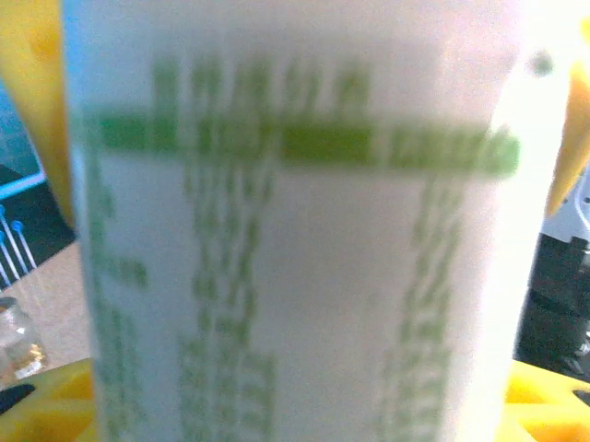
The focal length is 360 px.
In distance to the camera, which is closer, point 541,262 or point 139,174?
point 139,174

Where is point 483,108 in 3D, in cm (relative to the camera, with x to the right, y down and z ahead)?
(2.2, -1.3, 4.2)

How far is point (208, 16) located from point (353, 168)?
23mm

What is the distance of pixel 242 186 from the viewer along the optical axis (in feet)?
0.126

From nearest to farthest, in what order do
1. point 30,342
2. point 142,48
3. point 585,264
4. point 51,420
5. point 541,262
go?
point 142,48, point 51,420, point 585,264, point 541,262, point 30,342

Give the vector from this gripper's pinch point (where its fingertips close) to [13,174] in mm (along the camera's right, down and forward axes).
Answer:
(-483, -113, 515)

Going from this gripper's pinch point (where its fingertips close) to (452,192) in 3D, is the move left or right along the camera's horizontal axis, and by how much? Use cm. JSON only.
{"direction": "right", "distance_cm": 1.8}

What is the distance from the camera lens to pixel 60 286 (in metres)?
0.586

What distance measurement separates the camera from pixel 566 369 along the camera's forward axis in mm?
375

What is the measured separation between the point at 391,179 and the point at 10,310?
479 millimetres

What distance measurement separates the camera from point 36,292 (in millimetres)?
575

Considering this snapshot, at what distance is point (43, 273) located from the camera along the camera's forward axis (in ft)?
2.075

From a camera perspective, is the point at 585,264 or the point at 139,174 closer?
the point at 139,174

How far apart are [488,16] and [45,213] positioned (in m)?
0.803

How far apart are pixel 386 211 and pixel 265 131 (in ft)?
0.054

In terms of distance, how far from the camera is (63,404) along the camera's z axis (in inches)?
2.30

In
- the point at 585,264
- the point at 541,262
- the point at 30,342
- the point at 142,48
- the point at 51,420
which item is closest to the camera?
the point at 142,48

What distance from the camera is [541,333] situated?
15.23 inches

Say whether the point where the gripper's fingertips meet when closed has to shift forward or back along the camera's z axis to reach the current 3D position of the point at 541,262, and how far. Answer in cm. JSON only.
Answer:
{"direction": "forward", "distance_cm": 26.9}

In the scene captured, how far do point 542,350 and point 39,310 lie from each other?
0.669m

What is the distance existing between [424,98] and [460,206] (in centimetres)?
1.4

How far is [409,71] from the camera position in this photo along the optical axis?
1.52 inches

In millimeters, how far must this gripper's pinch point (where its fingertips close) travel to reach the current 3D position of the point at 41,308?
594

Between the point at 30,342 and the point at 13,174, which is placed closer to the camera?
the point at 30,342

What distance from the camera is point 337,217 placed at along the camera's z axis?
4.2 cm

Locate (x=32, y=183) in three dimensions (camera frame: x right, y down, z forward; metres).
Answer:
(-0.475, -0.067, 0.644)

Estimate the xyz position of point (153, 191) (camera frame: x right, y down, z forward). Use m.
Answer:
(-0.016, -0.003, 0.040)
